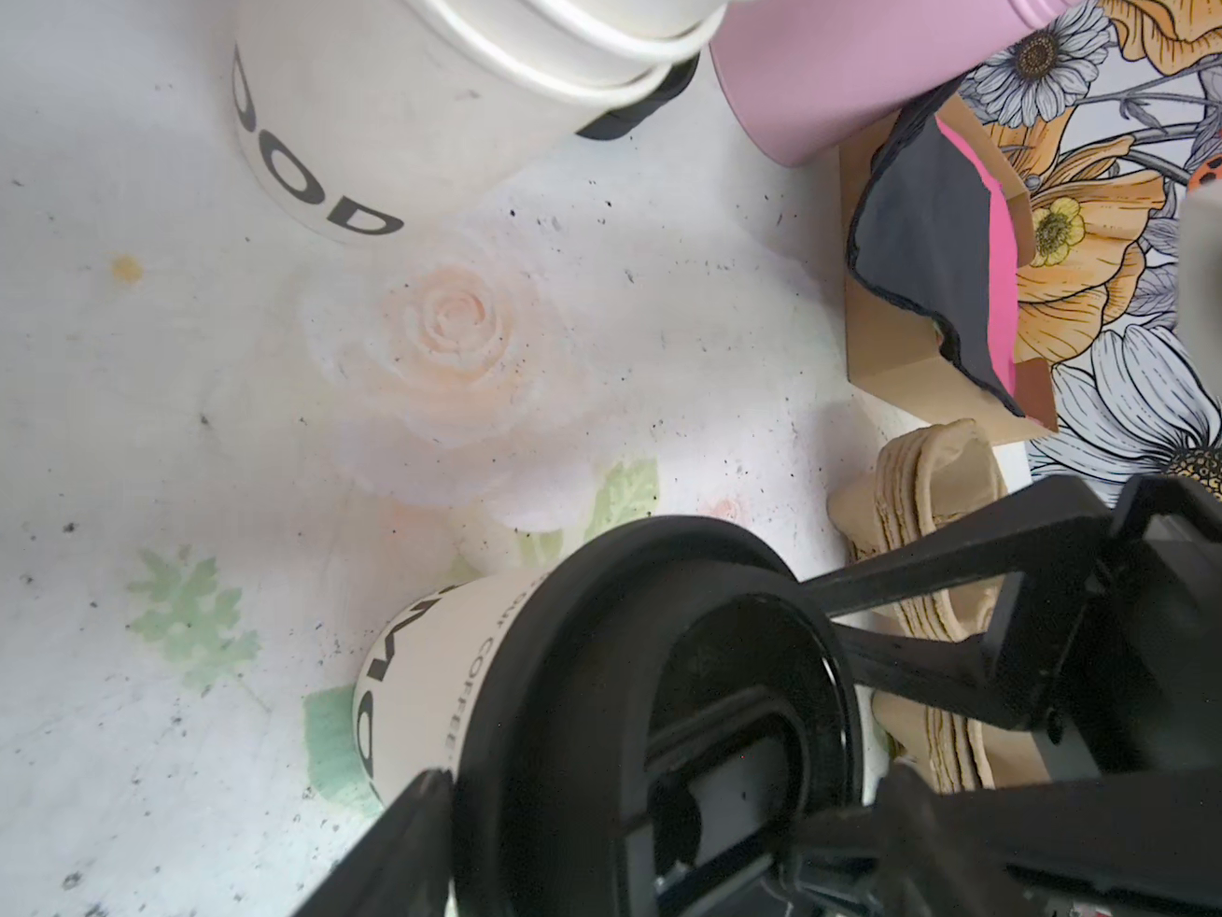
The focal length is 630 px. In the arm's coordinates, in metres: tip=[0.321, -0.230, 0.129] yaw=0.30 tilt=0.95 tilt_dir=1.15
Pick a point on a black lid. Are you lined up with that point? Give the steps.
Black lid: at (633, 737)
Spot straight below the gripper: (650, 799)
Gap right in the picture: about -0.007 m
Gap up in the picture: about 0.010 m
Picture right, in the arm's axes = (cos(yaw), sin(yaw)) = (cos(0.30), sin(0.30)) = (0.955, 0.296)
Picture up, in the arm's axes = (-sin(yaw), cos(yaw)) = (-0.296, 0.955)
Move = gap right * picture right + gap up * picture up = -0.007 * (0.955, 0.296) + 0.010 * (-0.296, 0.955) = (-0.010, 0.007) m
New position = tip + move = (0.321, -0.230) + (-0.010, 0.007) = (0.311, -0.223) m
Length of the move = sqrt((-0.010)^2 + 0.007^2) = 0.012 m
Lined up (within 0.02 m)? 0.012 < 0.02, so yes
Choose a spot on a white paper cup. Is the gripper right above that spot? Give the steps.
White paper cup: at (390, 110)
Spot straight below the gripper: (650, 799)
Gap right in the picture: about -0.032 m
Gap up in the picture: about 0.128 m
Picture right, in the arm's axes = (cos(yaw), sin(yaw)) = (cos(0.30), sin(0.30)) = (0.955, 0.296)
Picture up, in the arm's axes = (-sin(yaw), cos(yaw)) = (-0.296, 0.955)
Move = gap right * picture right + gap up * picture up = -0.032 * (0.955, 0.296) + 0.128 * (-0.296, 0.955) = (-0.068, 0.113) m
New position = tip + move = (0.321, -0.230) + (-0.068, 0.113) = (0.253, -0.117) m
Length of the move = sqrt((-0.068)^2 + 0.113^2) = 0.132 m
Lined up (within 0.02 m)? 0.132 >= 0.02, so no
